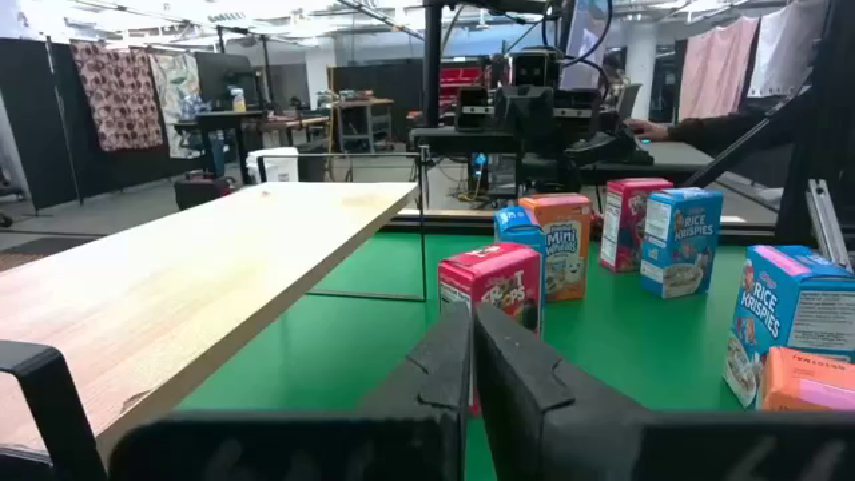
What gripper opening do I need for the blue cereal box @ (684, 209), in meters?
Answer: 0.083
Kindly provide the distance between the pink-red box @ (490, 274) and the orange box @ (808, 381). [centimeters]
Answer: 17.8
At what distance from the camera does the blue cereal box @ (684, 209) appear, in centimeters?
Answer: 48.2
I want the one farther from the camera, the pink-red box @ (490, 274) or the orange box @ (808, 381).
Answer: pink-red box
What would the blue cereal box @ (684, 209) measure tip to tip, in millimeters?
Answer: 129
